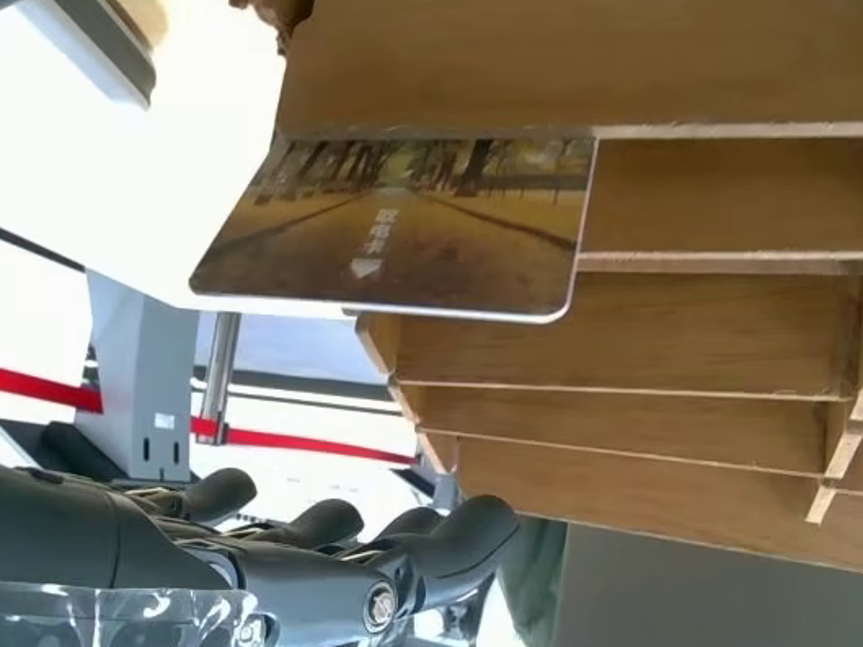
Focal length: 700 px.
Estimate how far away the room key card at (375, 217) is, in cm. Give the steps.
Real size ≈ 5.2 cm
Opposite edges: (235, 208), (577, 231)
Apparent size = √((577 − 235)² + (231 − 208)²) = 343 px
Distance = focal length × real size / apparent size = 700 × 5.2 / 343 = 10.6 cm
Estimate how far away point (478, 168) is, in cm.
10.4
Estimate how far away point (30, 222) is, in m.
0.48
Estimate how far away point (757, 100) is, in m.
0.09
